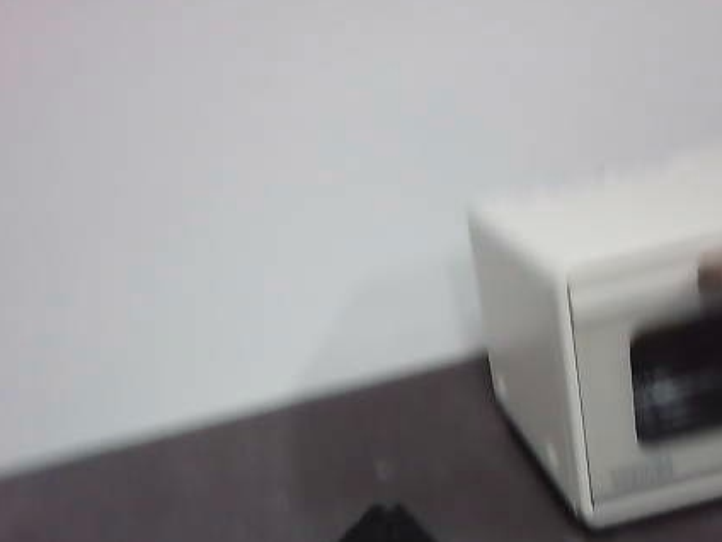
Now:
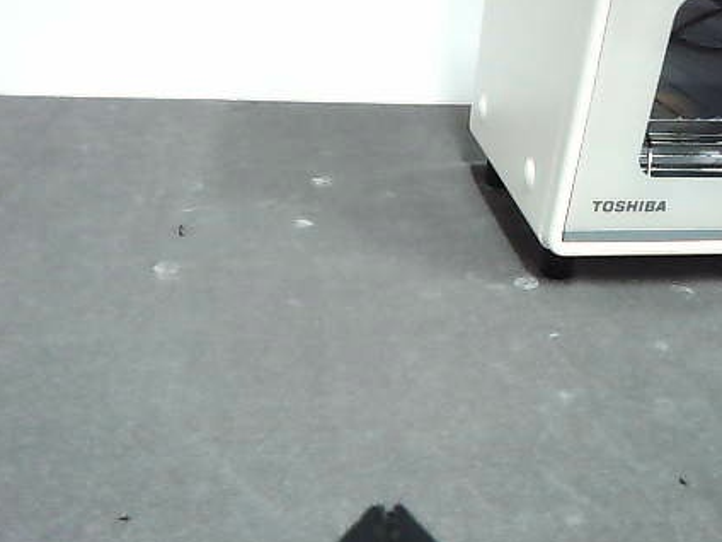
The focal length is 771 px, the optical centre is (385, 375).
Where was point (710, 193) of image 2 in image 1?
[703, 442]
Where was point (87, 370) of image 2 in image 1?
out of view
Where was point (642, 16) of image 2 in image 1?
[600, 346]
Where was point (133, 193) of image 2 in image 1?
[236, 526]
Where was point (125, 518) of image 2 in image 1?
out of view
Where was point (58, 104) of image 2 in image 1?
[159, 445]
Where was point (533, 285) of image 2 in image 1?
out of view
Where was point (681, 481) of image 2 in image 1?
out of view
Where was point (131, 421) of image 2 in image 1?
out of view
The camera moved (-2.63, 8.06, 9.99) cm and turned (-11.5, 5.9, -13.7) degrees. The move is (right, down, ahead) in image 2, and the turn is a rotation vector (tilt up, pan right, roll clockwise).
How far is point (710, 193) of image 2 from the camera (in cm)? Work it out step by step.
Same point in image 1: (703, 442)
Lens distortion: small
Without the rotation = (703, 442) rotated by (11.5, -5.9, 13.7) degrees = (607, 350)
Shift in y = 350 - 193 = 157 px
Pixels from centre = 350 - 375 = -25 px
Depth = (focal length * move down - pixels from centre * move ahead) / shift = (771 * 8.06 - (-25) * 9.99) / 157 = (6214.26 - (-249.75)) / 157 = 6464.01 / 157 = 41.2 cm
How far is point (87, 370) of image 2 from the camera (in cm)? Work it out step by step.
Same point in image 1: out of view, so can't triangulate
Depth by eye: about 35.8 cm
